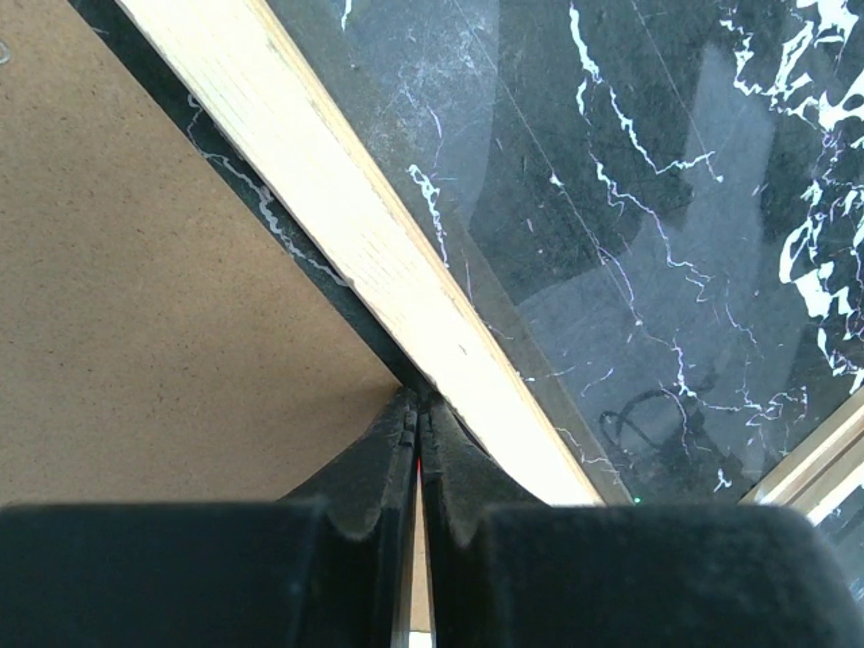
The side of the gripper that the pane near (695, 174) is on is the right.
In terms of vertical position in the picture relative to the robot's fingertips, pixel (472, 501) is further down.
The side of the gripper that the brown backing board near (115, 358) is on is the left.
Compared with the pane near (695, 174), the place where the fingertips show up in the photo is lower.
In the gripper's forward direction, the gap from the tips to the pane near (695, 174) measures 57 mm.
